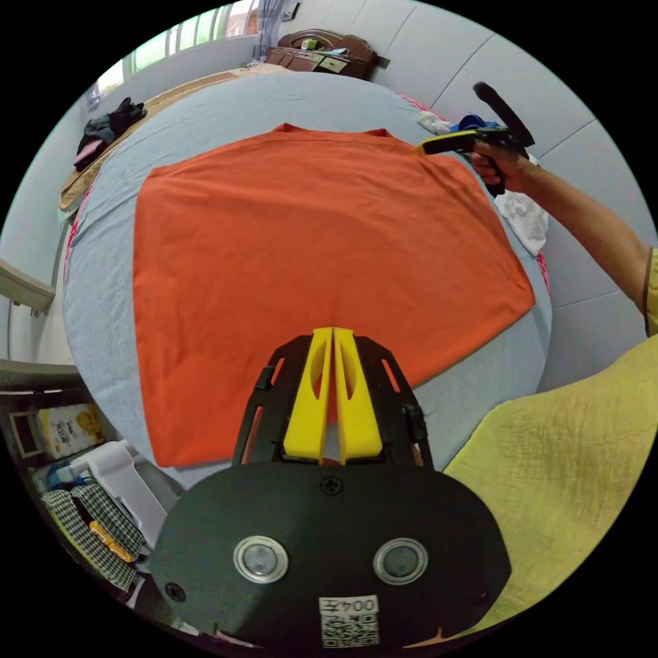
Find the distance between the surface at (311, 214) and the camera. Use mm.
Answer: roughly 238 millimeters
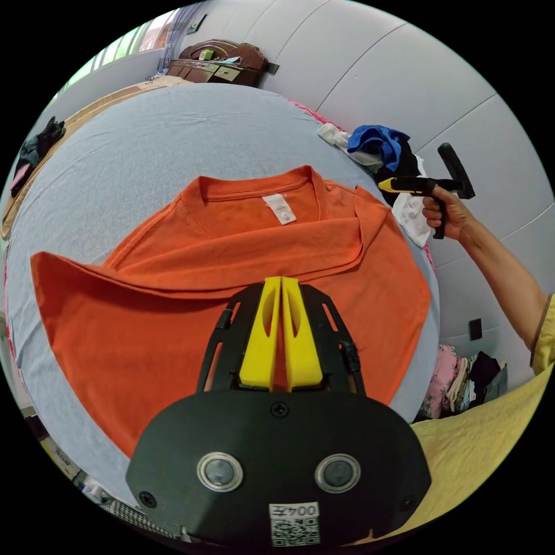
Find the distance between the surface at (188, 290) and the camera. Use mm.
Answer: roughly 169 millimeters
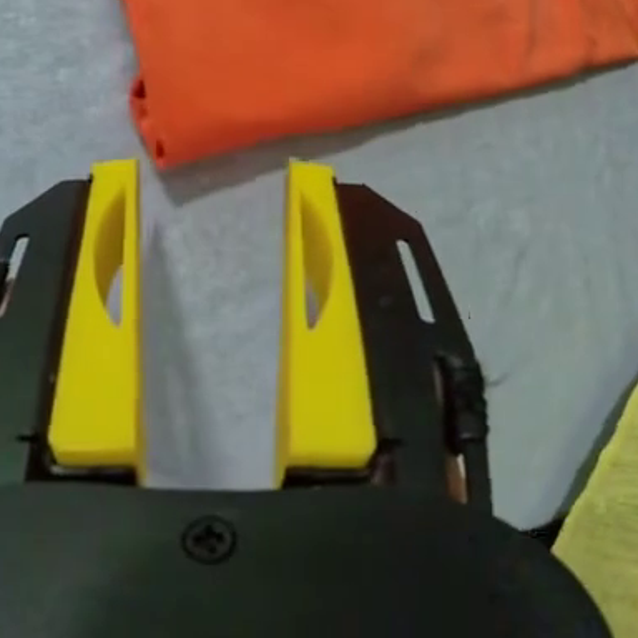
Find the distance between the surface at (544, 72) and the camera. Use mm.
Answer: roughly 395 millimeters
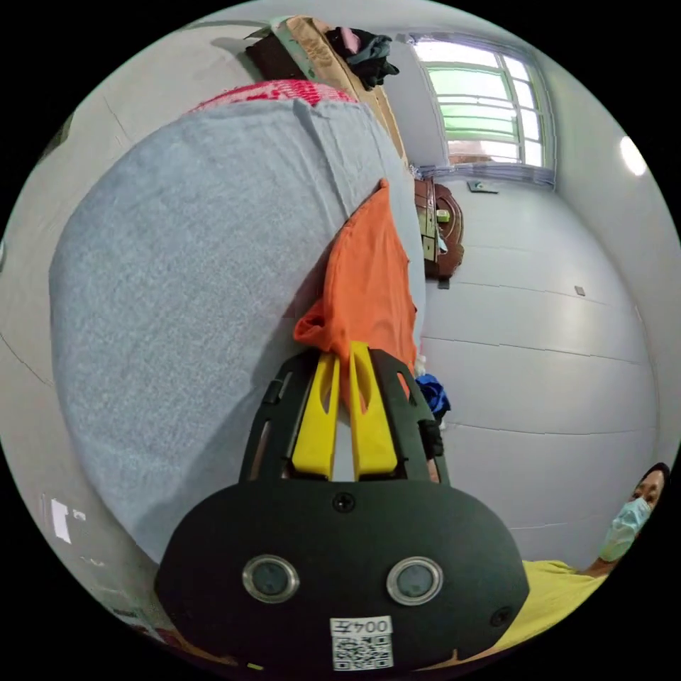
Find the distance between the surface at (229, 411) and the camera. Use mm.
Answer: roughly 133 millimeters
